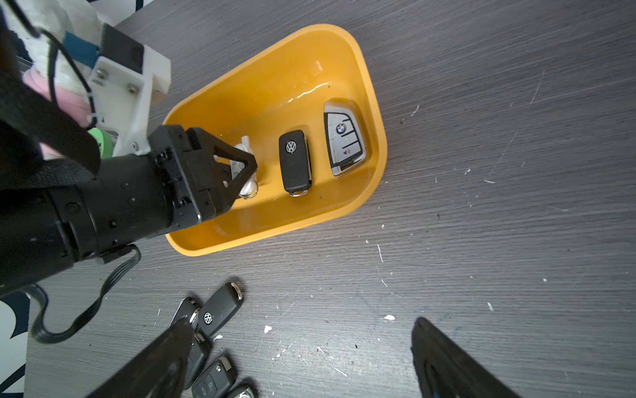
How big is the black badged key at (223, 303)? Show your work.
True span ≈ 7.2 cm
Opposite edges: (200, 328), (239, 288)
Span in pixels = √((239 − 200)² + (328 − 288)²) = 56 px
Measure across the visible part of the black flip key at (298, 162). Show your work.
True span ≈ 3.4 cm
Opposite edges: (280, 165), (310, 161)
Span in pixels = √((310 − 280)² + (165 − 161)²) = 30 px
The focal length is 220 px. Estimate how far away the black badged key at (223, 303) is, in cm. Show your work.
Distance from the camera = focal length × true span ÷ span in pixels = 220 × 7.2 ÷ 56 = 28.3 cm
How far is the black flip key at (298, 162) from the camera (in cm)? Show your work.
Distance from the camera = focal length × true span ÷ span in pixels = 220 × 3.4 ÷ 30 = 24.9 cm
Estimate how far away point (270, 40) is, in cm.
30.1
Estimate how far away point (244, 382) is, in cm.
26.8
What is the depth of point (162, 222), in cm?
15.0
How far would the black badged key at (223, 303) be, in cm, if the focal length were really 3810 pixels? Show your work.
Distance from the camera = focal length × true span ÷ span in pixels = 3810 × 7.2 ÷ 56 = 489.9 cm
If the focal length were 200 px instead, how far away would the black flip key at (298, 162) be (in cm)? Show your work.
Distance from the camera = focal length × true span ÷ span in pixels = 200 × 3.4 ÷ 30 = 22.7 cm
